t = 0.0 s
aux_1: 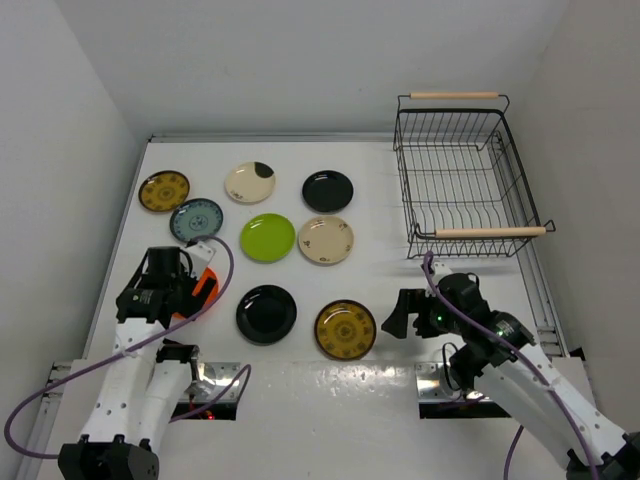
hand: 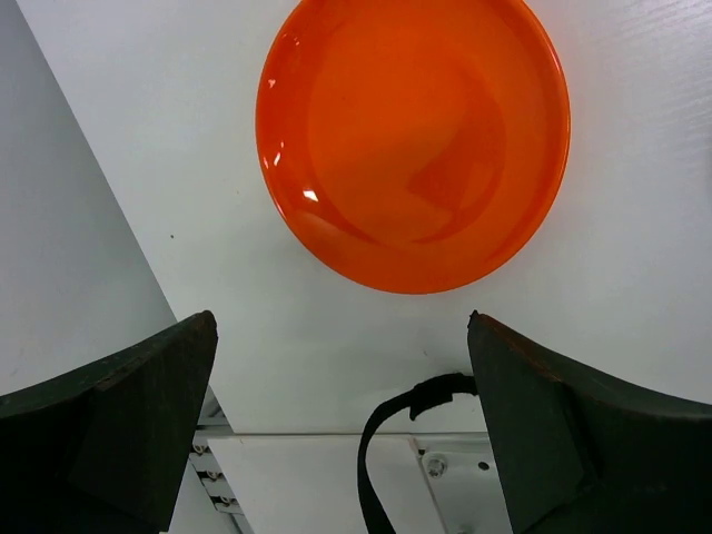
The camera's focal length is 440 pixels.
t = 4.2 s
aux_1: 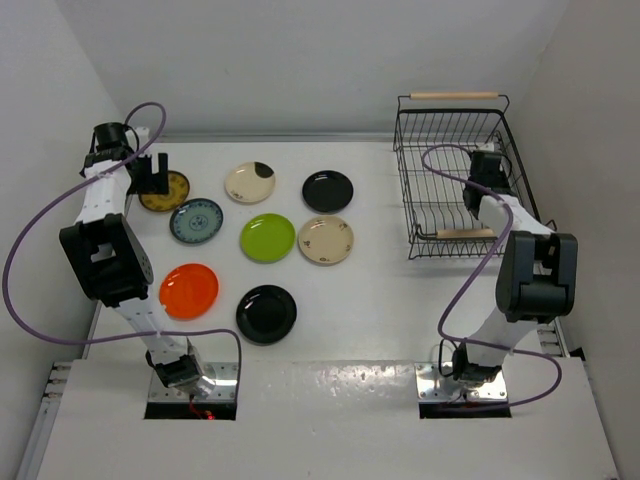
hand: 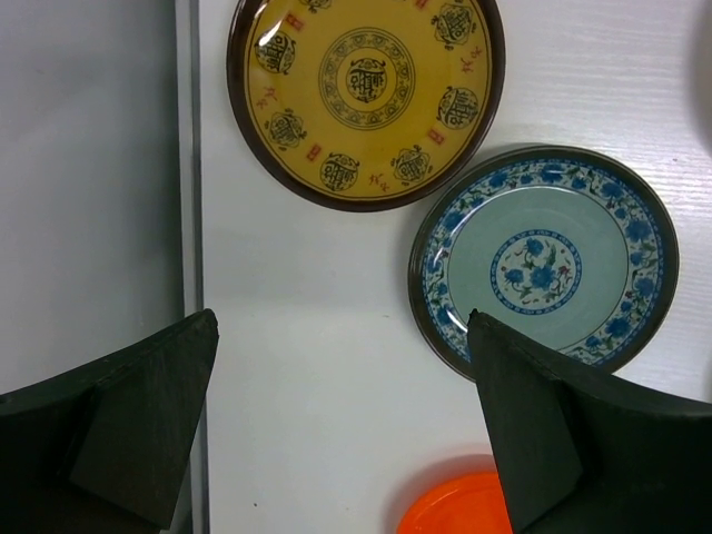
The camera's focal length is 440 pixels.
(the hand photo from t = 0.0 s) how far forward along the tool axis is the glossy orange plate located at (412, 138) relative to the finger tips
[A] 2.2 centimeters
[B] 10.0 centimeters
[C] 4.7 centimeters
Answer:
B
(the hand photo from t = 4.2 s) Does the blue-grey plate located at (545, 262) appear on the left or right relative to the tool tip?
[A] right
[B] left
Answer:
A
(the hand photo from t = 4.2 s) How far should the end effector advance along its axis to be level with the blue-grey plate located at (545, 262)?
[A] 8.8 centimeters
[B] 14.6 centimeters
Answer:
A
